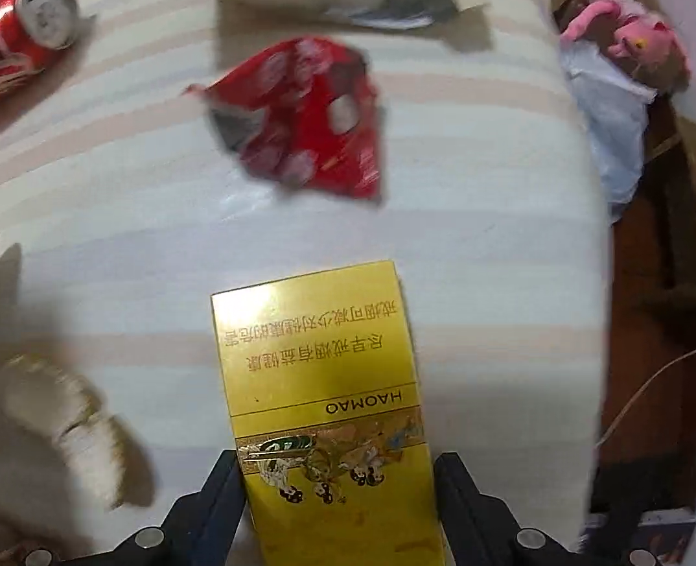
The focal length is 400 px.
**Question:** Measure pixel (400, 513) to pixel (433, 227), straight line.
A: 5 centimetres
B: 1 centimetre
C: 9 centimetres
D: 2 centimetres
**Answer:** C

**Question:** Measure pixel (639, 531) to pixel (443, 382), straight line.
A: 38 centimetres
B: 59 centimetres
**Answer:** B

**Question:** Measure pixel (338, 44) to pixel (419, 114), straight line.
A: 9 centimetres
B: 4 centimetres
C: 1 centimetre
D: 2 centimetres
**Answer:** B

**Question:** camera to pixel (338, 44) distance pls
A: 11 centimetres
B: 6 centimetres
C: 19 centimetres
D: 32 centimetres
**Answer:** A

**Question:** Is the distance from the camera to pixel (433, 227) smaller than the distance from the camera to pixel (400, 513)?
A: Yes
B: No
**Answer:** B

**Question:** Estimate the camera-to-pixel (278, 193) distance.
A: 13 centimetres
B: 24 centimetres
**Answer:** A

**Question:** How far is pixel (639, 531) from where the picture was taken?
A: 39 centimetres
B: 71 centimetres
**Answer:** A

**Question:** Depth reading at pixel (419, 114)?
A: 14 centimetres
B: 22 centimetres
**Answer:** A

